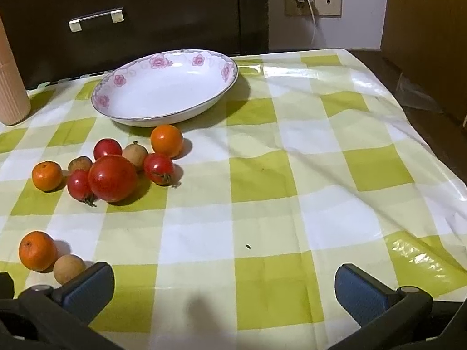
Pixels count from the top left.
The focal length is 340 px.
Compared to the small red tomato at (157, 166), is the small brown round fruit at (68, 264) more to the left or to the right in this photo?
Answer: Left
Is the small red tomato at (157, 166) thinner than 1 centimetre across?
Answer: No
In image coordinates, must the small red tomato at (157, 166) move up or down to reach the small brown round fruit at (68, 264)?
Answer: Down
